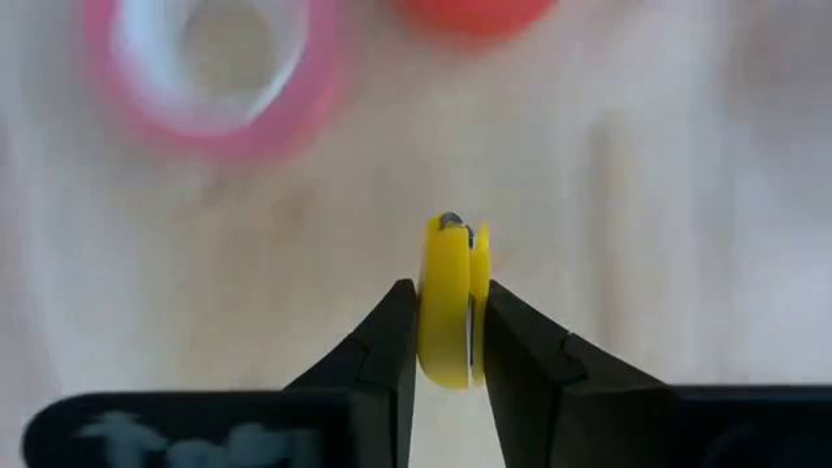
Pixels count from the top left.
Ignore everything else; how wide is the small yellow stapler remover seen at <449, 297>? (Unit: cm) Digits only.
1.5
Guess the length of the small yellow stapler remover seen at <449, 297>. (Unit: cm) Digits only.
4.0
